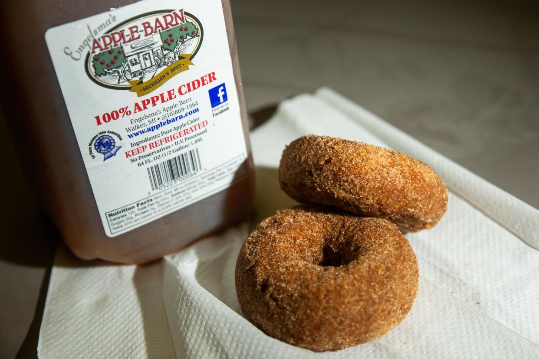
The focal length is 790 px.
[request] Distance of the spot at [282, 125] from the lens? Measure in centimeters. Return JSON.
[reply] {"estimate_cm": 52.8}
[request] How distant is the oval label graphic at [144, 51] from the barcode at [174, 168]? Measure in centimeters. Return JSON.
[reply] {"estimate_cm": 6.6}
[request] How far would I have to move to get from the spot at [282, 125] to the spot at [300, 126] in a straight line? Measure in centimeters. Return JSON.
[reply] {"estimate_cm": 1.3}
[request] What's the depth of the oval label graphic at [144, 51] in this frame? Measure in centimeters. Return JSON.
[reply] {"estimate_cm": 37.4}
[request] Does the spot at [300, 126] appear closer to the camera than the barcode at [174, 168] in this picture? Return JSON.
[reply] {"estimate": false}
